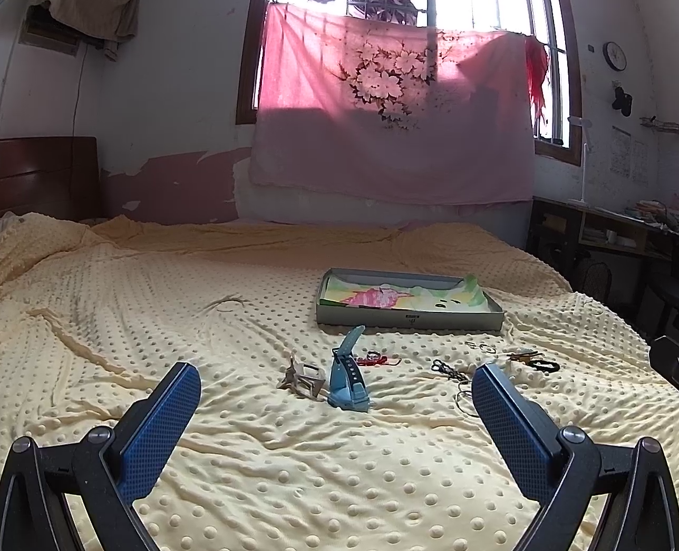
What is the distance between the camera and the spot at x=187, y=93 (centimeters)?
Roughly 129.9 centimeters.
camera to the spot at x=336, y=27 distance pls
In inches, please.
Roughly 47.8 inches.
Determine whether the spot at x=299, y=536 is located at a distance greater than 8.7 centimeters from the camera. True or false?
True.
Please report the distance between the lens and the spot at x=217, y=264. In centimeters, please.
Roughly 82.9 centimeters.
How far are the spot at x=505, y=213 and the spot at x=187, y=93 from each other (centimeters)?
Roughly 167.3 centimeters.
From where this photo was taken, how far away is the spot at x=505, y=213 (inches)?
Roughly 55.6 inches.
